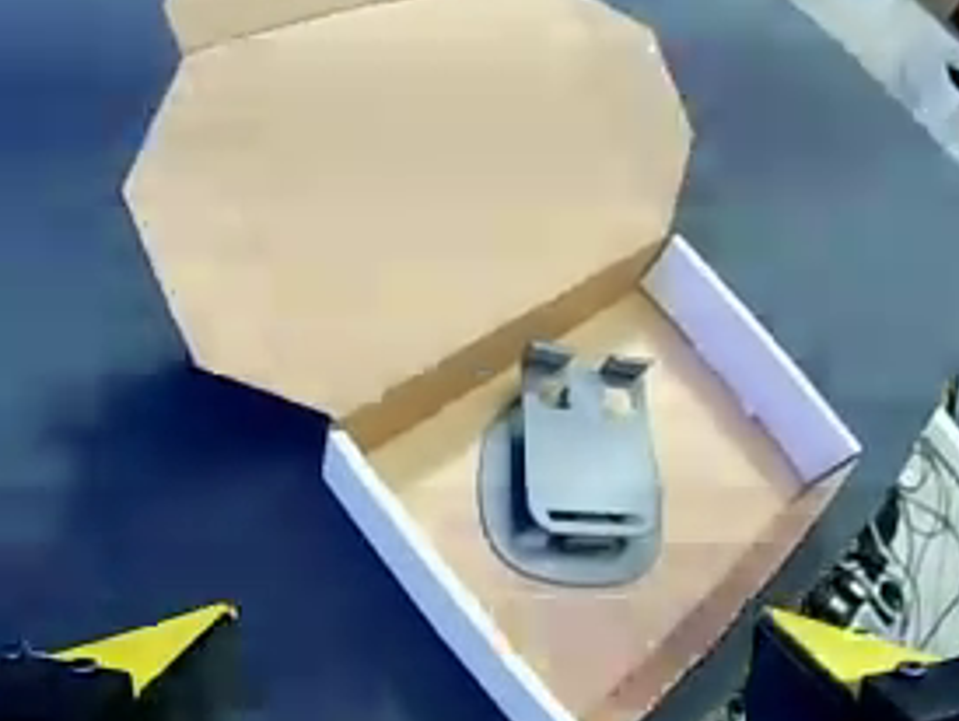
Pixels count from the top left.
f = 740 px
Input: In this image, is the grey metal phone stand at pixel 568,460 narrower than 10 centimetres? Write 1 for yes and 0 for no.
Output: 1
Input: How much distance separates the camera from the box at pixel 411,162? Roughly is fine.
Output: 27 centimetres
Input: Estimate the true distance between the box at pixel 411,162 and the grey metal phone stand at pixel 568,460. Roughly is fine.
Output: 13 centimetres
